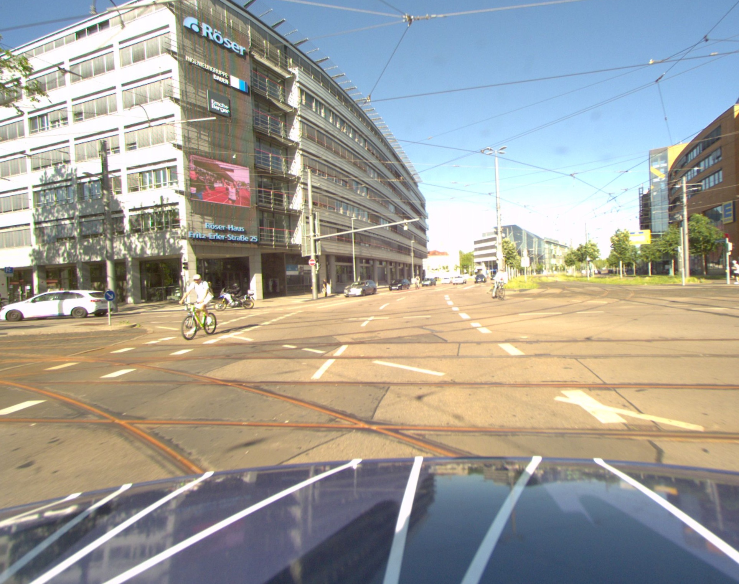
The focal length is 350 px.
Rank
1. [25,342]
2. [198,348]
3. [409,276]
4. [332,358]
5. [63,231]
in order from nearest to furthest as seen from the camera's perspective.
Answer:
[332,358]
[198,348]
[25,342]
[63,231]
[409,276]

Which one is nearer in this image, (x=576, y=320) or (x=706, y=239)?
(x=576, y=320)

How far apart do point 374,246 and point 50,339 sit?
3786 centimetres

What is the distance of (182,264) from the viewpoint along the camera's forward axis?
2800 centimetres

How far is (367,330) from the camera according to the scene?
1120cm

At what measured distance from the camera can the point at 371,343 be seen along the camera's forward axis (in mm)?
9094

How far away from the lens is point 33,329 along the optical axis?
16.0 metres

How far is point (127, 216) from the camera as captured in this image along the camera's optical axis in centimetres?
3043

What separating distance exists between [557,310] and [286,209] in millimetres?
26151

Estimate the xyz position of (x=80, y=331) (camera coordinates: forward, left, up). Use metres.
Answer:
(14.00, 9.96, -1.36)

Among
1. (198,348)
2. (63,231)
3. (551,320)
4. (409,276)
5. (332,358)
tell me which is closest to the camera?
(332,358)

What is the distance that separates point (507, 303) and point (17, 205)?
44809mm

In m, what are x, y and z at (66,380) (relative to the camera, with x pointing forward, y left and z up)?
(7.38, 5.46, -1.61)

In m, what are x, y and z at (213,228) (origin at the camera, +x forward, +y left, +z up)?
(27.63, 11.20, 4.76)

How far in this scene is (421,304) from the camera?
755 inches

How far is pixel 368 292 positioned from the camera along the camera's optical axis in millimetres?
33512

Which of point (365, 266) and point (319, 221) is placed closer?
point (319, 221)

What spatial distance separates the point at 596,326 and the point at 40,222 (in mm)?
45238

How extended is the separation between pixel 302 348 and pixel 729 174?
6509cm

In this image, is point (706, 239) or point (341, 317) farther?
point (706, 239)

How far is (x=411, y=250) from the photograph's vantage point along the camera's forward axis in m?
69.8

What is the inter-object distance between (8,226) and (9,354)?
123ft

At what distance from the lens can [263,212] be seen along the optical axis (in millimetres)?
32563
